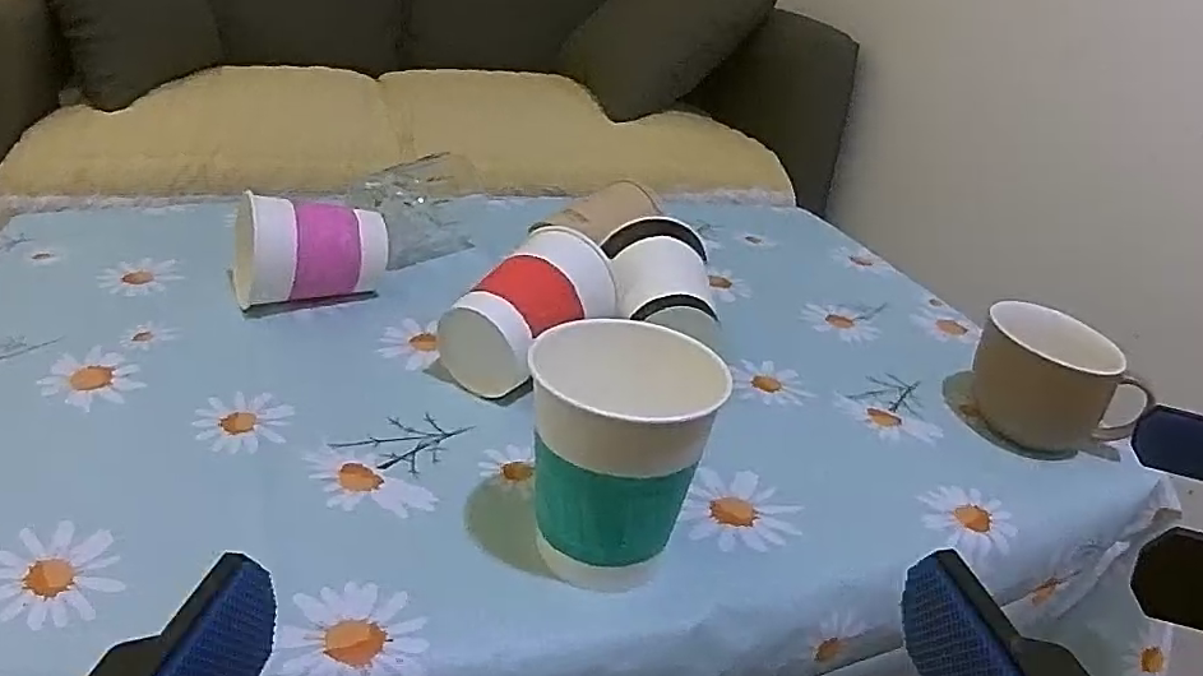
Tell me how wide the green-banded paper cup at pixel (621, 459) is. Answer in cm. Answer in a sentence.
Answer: The real-world width of the green-banded paper cup at pixel (621, 459) is close to 6.1 centimeters.
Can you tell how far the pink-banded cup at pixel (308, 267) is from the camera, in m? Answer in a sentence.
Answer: Relative to the camera, the pink-banded cup at pixel (308, 267) sits at a depth of 0.459 meters.
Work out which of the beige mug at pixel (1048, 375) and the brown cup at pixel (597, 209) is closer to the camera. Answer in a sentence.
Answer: Measured from the camera, the closer of the beige mug at pixel (1048, 375) and the brown cup at pixel (597, 209) is the beige mug.
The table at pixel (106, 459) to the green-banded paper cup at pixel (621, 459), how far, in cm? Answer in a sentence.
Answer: The distance separating the table at pixel (106, 459) and the green-banded paper cup at pixel (621, 459) is roughly 24.7 centimeters.
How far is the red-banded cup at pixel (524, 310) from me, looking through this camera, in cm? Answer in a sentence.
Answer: From the viewpoint of this photo, the red-banded cup at pixel (524, 310) is 40.4 centimeters away.
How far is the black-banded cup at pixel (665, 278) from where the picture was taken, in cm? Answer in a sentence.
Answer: The distance between the lens and the black-banded cup at pixel (665, 278) is 45.4 centimeters.
